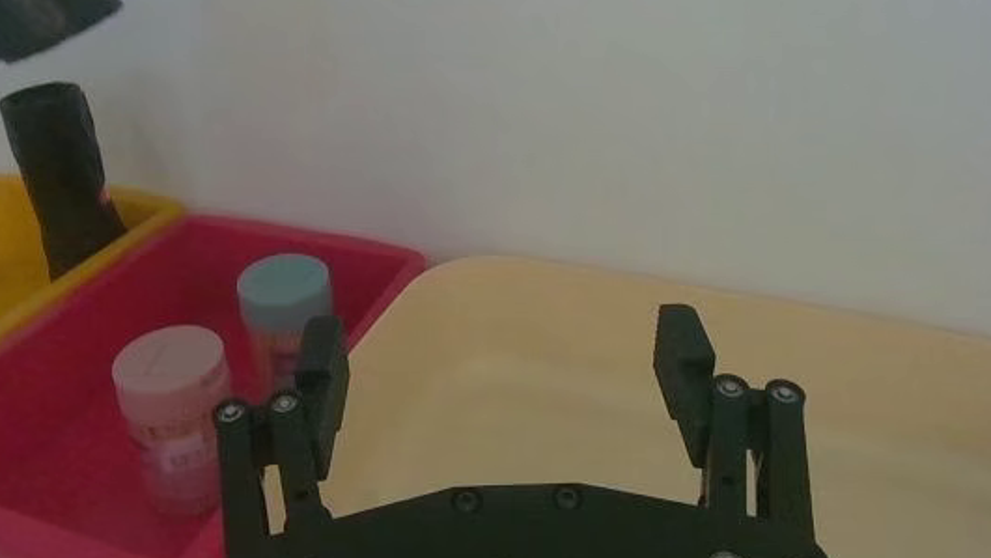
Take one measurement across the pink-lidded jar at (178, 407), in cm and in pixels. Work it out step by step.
True size: about 9.1 cm
Endpoints: (160, 328), (203, 512)
Size in pixels = sqrt((203 - 160)^2 + (512 - 328)^2) = 189 px
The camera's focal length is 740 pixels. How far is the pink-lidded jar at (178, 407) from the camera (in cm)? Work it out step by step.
Distance = focal length * true size / size in pixels = 740 * 9.1 / 189 = 35.6 cm
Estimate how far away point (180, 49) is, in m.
0.461
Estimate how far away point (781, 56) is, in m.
0.346
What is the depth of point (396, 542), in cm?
11.0
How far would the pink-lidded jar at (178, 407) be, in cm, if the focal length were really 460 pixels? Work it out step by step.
Distance = focal length * true size / size in pixels = 460 * 9.1 / 189 = 22.1 cm
